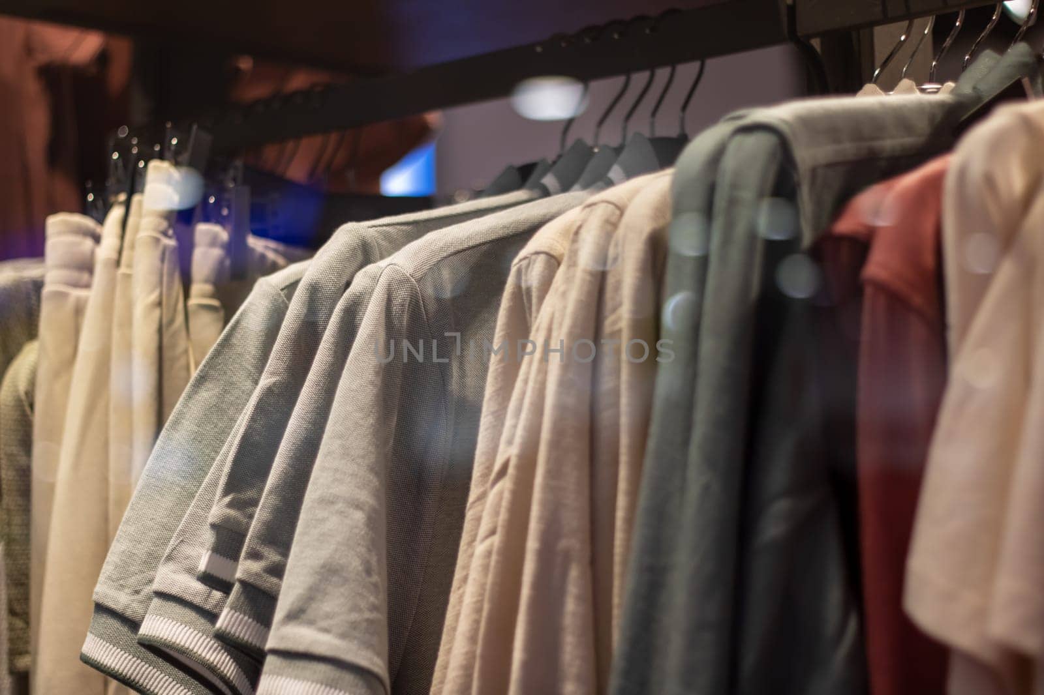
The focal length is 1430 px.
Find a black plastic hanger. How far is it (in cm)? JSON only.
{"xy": [601, 149], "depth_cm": 126.8}
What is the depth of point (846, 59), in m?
1.337
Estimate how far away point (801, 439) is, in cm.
82.3
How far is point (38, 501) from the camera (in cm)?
131.3
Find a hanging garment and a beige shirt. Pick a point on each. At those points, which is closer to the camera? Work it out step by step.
Hanging garment: at (727, 413), depth ≈ 82.4 cm
Beige shirt: at (634, 371), depth ≈ 91.4 cm
Depths: 82.4 < 91.4
Closer: hanging garment
